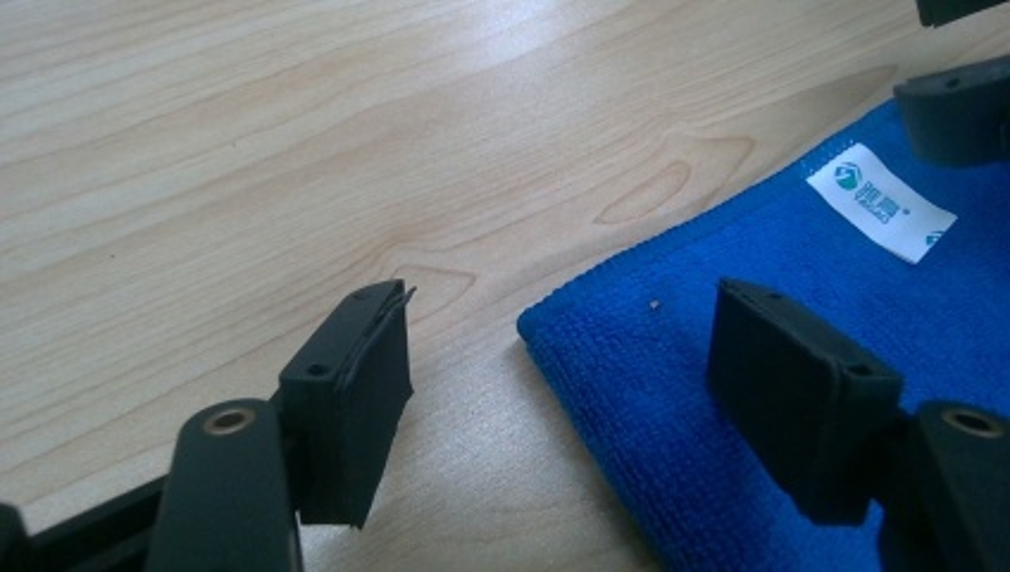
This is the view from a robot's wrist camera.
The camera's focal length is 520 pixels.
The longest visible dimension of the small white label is 1.3 inches.
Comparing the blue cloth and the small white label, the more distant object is the small white label.
